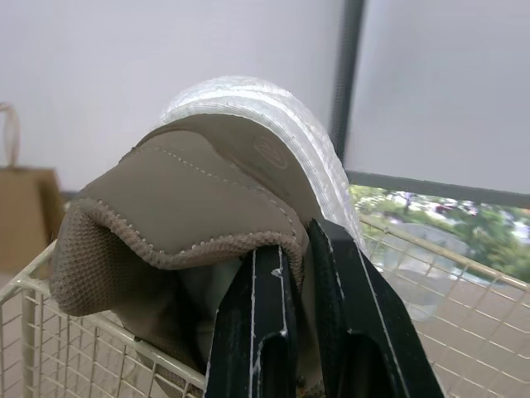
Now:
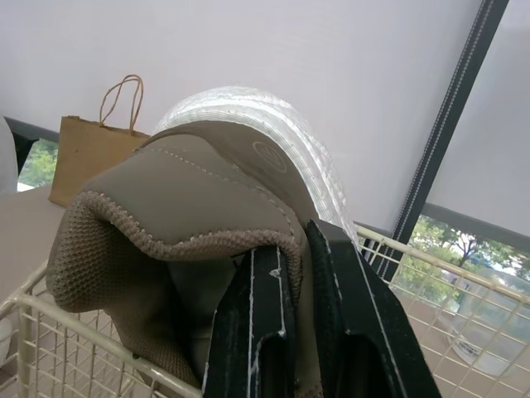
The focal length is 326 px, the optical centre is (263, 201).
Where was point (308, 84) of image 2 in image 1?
[195, 81]
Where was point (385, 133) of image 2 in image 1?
hidden
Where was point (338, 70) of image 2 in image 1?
[221, 61]
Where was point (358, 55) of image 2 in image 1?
[237, 44]
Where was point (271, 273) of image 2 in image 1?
on the gripper
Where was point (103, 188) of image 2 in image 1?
on the gripper
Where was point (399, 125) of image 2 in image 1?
hidden
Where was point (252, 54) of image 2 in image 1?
[128, 59]
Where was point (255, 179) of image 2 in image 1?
on the gripper
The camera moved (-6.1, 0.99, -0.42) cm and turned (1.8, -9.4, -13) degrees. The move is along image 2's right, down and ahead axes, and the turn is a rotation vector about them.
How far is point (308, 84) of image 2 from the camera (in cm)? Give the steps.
In image 1: (195, 81)
Lens distortion: small
Without the rotation = (195, 81) rotated by (-1.8, 9.4, 13) degrees = (276, 88)
Disparity in x = 276 - 308 = -32 px
Pixels from centre = 276 - 263 = 13 px
Depth = (focal length × move right - pixels from centre × move ahead) / disparity = (326 × (-6.1) - 13 × (-0.42)) / (-32) = (-1988.6 - (-5.46)) / (-32) = -1983.14 / (-32) = 62.0 cm
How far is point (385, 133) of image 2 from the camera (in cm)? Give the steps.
In image 1: hidden, so can't triangulate
Depth by eye ≈ 60.4 cm
